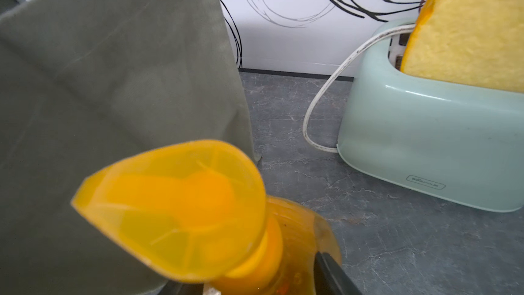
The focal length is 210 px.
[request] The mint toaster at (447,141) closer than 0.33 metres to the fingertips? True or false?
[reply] true
